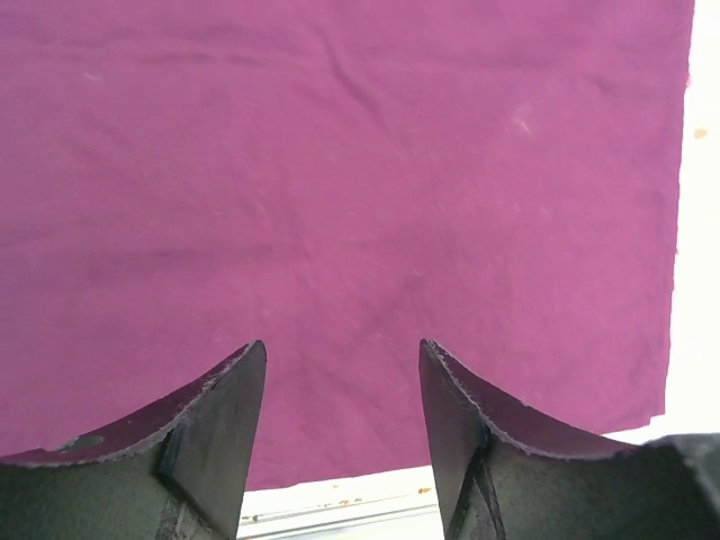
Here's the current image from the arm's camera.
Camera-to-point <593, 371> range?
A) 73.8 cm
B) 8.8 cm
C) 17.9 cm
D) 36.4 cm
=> D) 36.4 cm
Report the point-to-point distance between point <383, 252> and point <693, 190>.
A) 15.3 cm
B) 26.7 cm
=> B) 26.7 cm
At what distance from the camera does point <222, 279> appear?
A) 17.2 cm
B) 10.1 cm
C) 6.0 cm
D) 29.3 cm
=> D) 29.3 cm
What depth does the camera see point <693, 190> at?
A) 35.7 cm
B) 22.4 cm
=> A) 35.7 cm
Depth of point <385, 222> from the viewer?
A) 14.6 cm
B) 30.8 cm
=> B) 30.8 cm
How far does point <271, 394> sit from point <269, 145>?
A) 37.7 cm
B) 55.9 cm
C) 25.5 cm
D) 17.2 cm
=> D) 17.2 cm
